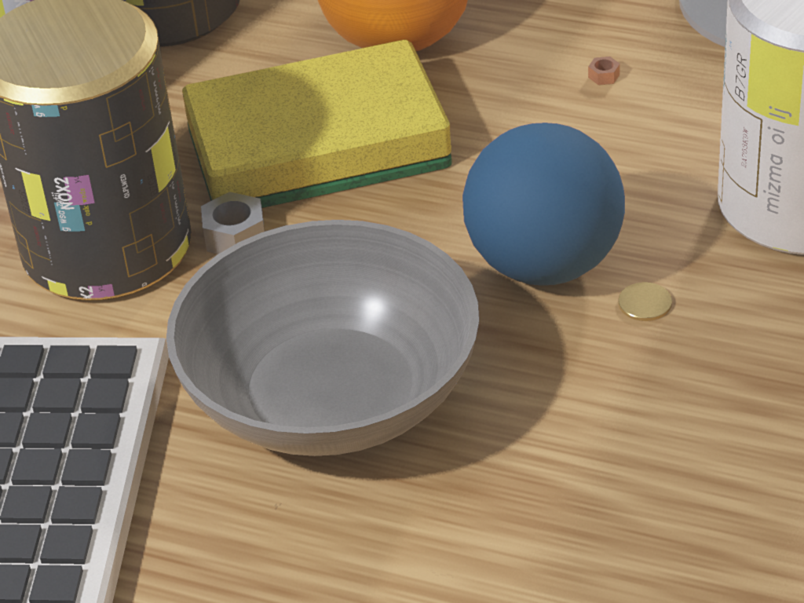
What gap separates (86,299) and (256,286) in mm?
78

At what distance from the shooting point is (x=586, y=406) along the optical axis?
793 mm

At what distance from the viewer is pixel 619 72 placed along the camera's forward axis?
3.129ft

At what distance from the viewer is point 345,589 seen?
0.733 meters

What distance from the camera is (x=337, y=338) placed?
825 millimetres

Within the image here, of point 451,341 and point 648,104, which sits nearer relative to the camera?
point 451,341

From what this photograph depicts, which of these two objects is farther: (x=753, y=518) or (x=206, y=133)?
(x=206, y=133)

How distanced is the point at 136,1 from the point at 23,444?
27.8cm

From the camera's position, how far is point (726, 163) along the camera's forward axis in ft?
2.779

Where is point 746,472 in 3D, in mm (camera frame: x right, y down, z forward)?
(129, 64, 762)

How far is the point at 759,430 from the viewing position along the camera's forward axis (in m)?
0.778

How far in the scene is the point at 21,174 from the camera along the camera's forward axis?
815 mm

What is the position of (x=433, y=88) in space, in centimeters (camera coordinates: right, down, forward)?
(1.4, -9.6, 91.5)

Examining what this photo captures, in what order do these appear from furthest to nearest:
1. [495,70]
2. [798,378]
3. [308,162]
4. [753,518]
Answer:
[495,70] > [308,162] > [798,378] > [753,518]

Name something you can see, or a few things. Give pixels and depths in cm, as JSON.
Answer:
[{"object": "nut", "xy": [604, 71], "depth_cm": 94.4}, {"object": "sponge", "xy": [318, 125], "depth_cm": 89.7}]

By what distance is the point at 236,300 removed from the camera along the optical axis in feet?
2.693

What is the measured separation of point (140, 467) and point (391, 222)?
174mm

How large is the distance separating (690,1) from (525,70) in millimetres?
93
